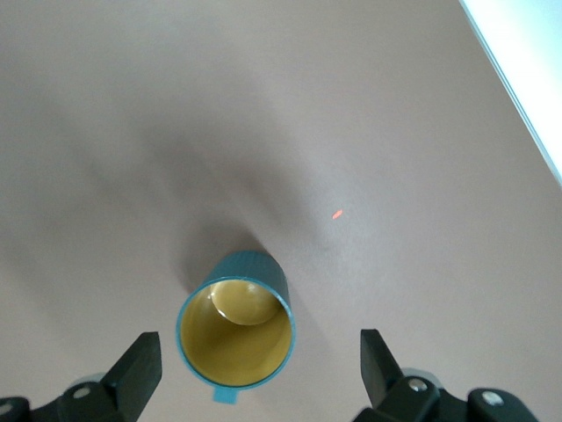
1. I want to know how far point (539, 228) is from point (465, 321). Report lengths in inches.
4.4
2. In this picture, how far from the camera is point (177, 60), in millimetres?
299
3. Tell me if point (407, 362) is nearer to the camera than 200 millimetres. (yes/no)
No
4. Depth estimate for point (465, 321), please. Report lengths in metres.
0.327
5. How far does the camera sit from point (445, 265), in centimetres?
32.1
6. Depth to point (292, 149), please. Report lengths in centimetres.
30.8
